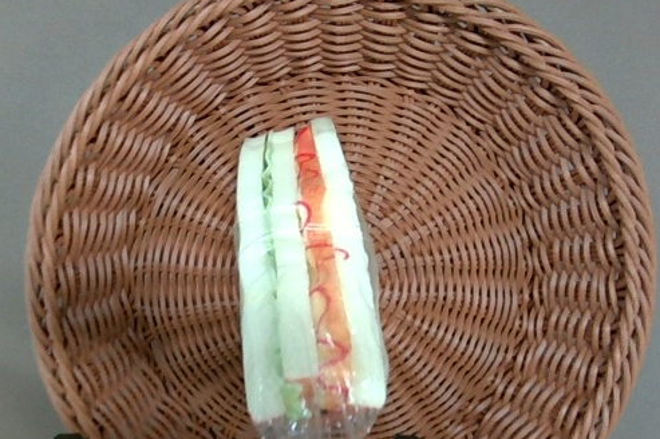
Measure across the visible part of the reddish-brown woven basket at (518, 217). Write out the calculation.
Actual size ≈ 29.3 cm
Opposite edges: (43, 375), (635, 154)
Apparent size = sqrt((635 - 43)^2 + (375 - 154)^2) = 632 px
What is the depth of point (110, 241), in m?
0.270
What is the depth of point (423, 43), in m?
0.248
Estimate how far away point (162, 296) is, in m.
0.283
